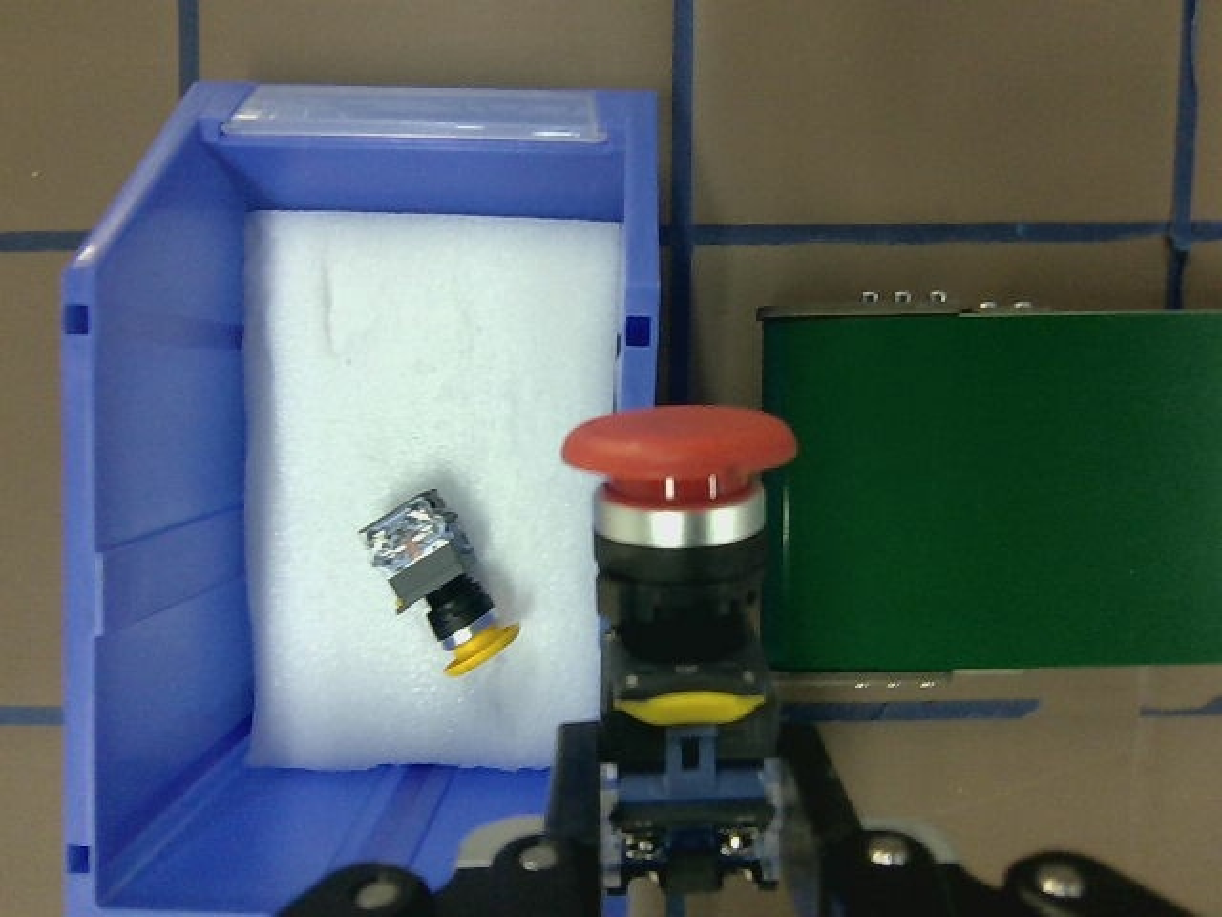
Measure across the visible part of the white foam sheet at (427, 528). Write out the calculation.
Physical size ≈ 25.4 cm
Opposite edges: (423, 761), (434, 216)
Size in the image = √((434 - 423)² + (761 - 216)²) = 545 px
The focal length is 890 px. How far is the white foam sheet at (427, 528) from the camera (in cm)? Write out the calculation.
Distance from the camera = focal length · physical size / size in the image = 890 · 25.4 / 545 = 41.5 cm
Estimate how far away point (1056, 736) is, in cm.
45.4
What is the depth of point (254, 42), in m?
0.426
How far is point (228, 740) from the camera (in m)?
0.412
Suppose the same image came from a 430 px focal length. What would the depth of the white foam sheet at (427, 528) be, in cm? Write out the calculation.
Distance from the camera = focal length · physical size / size in the image = 430 · 25.4 / 545 = 20.0 cm
